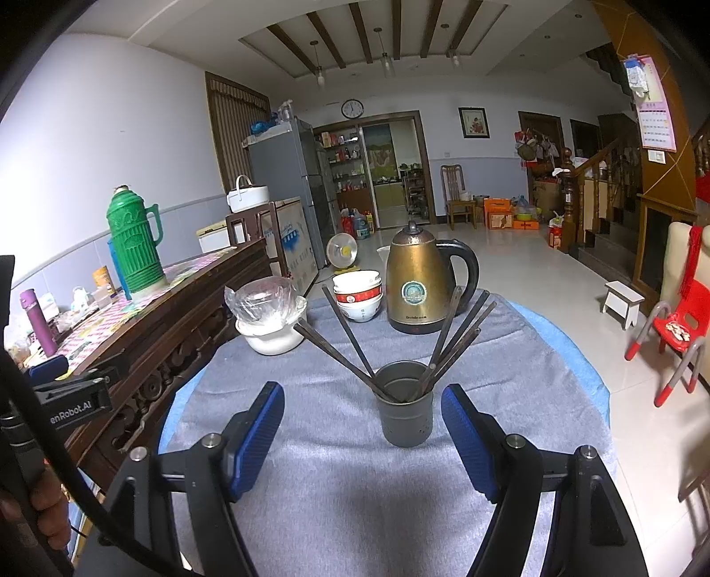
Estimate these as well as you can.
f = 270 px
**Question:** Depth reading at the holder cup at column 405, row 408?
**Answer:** 0.31m

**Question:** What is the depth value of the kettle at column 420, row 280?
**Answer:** 0.55m

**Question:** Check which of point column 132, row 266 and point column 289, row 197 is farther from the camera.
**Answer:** point column 289, row 197

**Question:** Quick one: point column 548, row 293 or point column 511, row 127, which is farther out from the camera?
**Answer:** point column 511, row 127

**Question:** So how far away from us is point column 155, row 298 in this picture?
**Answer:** 0.56m

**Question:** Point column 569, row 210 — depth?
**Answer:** 2.25m

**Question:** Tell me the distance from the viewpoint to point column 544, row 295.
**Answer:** 1.76m

